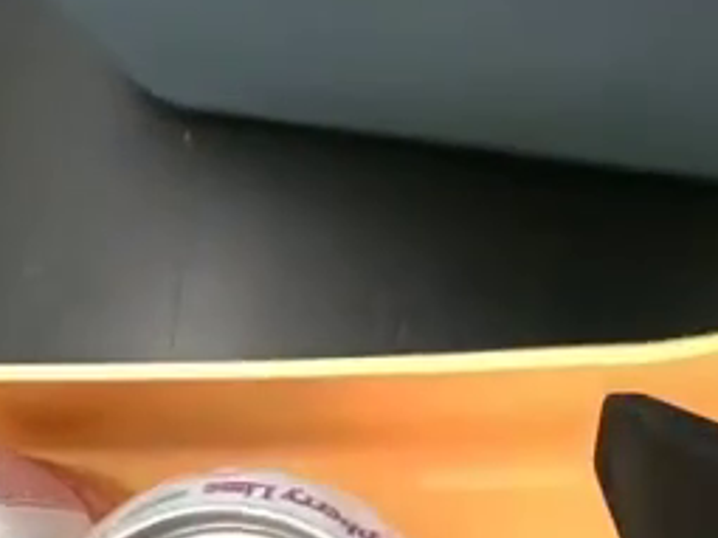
From the viewpoint of this photo, the spot at column 139, row 246 is 10 in away.
The camera's distance to the spot at column 502, row 269 is greater than its distance to the spot at column 26, row 438 by 3 in.
Relative to the camera, the spot at column 671, row 390 sits at a depth of 7 in.
Seen from the camera, the spot at column 542, row 494 lies at a depth of 9 in.
Ranking the spot at column 418, row 381 and the spot at column 139, row 302 by depth, the farther comes out as the spot at column 139, row 302.
